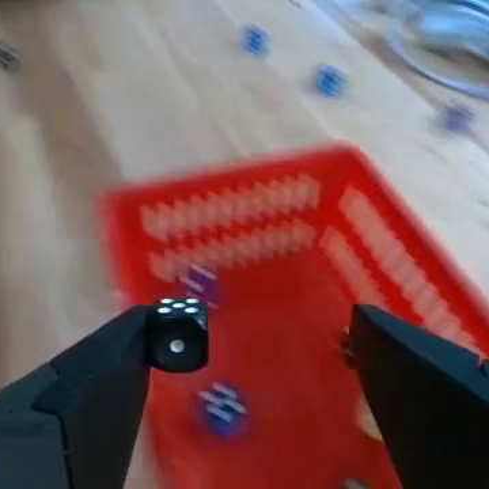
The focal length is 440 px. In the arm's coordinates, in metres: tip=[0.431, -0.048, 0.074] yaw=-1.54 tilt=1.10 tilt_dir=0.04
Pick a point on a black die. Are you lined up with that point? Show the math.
Black die: at (178, 317)
Where the gripper would land if it went straight down: (246, 429)
Gap right in the image: about -0.019 m
Gap up in the image: about -0.007 m (measured parallel to the ground, though from here the point appears above the landing spot)
Image right, in the arm's axes = (cos(yaw), sin(yaw)) = (cos(-1.54), sin(-1.54)) = (0.031, -1.000)
Image up, in the arm's axes = (-sin(yaw), cos(yaw)) = (1.000, 0.031)
Move = gap right * image right + gap up * image up = -0.019 * (0.031, -1.000) + (-0.007) * (1.000, 0.031) = (-0.008, 0.019) m
Target = tip + move = (0.431, -0.048) + (-0.008, 0.019) = (0.423, -0.029) m
Distance to move = sqrt((-0.008)^2 + 0.019^2) = 0.021 m
Lined up (within 0.02 m)? 0.021 >= 0.02, so no
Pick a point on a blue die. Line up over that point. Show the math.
Blue die: at (222, 400)
Where the gripper would land if it went straight down: (246, 429)
Gap right in the image: about -0.010 m
Gap up in the image: about 0.009 m
Image right, in the arm's axes = (cos(yaw), sin(yaw)) = (cos(-1.54), sin(-1.54)) = (0.031, -1.000)
Image up, in the arm's axes = (-sin(yaw), cos(yaw)) = (1.000, 0.031)
Move = gap right * image right + gap up * image up = -0.010 * (0.031, -1.000) + 0.009 * (1.000, 0.031) = (0.009, 0.010) m
Target = tip + move = (0.431, -0.048) + (0.009, 0.010) = (0.440, -0.038) m
Distance to move = sqrt(0.009^2 + 0.010^2) = 0.013 m
Lined up before the move (within 0.02 m)? 0.013 < 0.02, so yes
